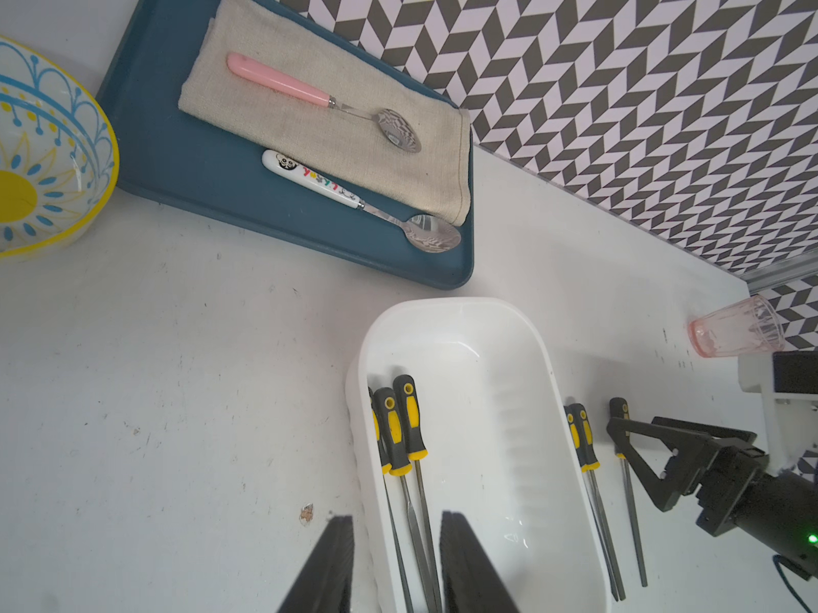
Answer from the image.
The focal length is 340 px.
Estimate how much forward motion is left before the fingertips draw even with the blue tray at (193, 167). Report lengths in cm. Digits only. 23.8
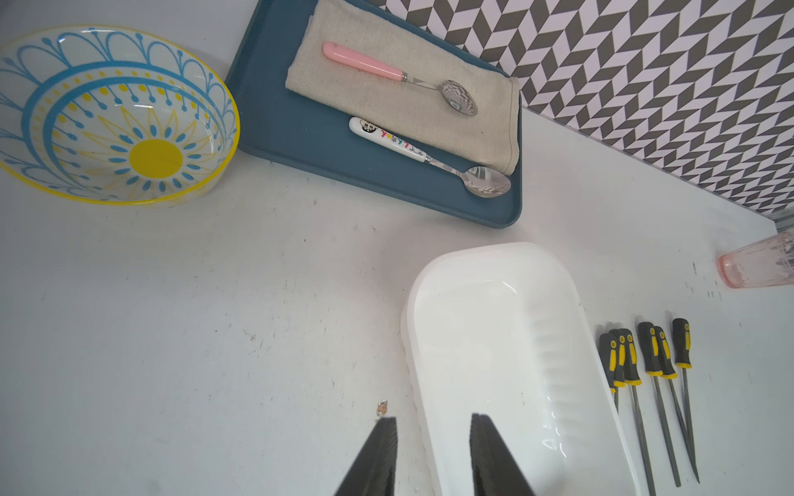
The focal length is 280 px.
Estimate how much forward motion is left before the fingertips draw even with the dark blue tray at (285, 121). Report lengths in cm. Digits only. 25.1
